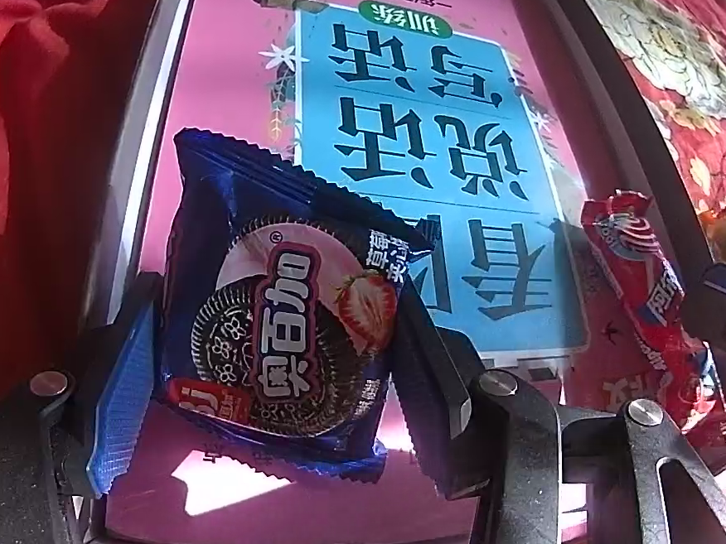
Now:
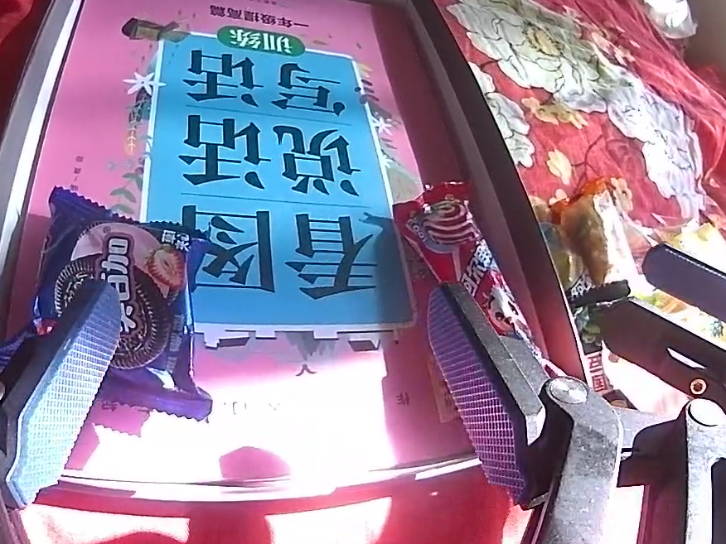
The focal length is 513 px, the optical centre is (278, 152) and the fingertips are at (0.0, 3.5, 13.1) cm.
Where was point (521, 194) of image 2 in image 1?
[687, 203]
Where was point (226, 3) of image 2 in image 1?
out of view
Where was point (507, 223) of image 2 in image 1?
[669, 234]
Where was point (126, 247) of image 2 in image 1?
[306, 268]
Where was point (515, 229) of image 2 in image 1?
[677, 241]
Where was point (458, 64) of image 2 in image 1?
[610, 58]
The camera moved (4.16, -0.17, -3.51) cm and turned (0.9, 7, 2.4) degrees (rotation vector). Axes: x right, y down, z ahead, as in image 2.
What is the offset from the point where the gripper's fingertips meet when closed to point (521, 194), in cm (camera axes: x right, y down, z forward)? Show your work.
Match in image 1: (687, 203)
Lens distortion: too large to triangulate
Depth ≈ 22.8 cm
Right of the camera ≈ 11.8 cm
Down from the camera ≈ 2.0 cm
Offset = (right, down, depth) − fingertips = (11.8, 2.0, 22.8) − (0.0, 3.5, 13.1) = (11.8, -1.5, 9.7) cm
Between the fingers? no
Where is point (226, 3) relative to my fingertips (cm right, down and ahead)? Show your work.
Match in image 1: out of view, so can't triangulate
Depth ≈ 30.4 cm
Right of the camera ≈ -3.2 cm
Down from the camera ≈ -9.1 cm
Offset = (right, down, depth) − fingertips = (-3.2, -9.1, 30.4) − (0.0, 3.5, 13.1) = (-3.2, -12.6, 17.3) cm
Between the fingers? no
